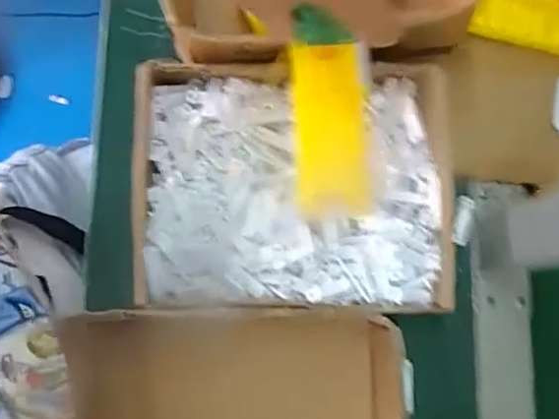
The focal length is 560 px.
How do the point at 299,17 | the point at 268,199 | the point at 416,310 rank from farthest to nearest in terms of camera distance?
the point at 268,199
the point at 416,310
the point at 299,17

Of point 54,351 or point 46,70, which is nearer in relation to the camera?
point 54,351

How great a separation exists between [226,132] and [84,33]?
0.851 m

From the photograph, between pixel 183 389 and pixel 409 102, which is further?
pixel 183 389

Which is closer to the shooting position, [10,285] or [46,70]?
[10,285]

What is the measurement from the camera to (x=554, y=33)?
455 millimetres

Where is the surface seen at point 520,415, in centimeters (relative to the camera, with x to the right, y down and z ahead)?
(18.5, 15.8, 42.7)

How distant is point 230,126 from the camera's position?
0.401m

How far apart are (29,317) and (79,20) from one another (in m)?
0.954

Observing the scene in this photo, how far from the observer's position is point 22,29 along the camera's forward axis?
112.5cm

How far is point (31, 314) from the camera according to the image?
0.930 ft

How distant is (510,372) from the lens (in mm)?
430

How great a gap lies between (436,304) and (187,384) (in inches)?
8.34

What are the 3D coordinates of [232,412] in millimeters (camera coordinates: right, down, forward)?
(-37, 160, 445)

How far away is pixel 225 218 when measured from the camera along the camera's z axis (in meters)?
0.401

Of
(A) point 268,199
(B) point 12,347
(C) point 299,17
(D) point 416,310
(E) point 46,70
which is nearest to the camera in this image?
(B) point 12,347

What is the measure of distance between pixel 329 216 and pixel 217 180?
0.084 meters

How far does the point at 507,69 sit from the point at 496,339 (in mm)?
217

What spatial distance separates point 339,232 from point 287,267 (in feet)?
0.146

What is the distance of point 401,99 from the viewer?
1.312ft

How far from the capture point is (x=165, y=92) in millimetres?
398

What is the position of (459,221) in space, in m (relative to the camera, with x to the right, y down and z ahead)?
(0.139, 0.009, 0.432)

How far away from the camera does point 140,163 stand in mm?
377
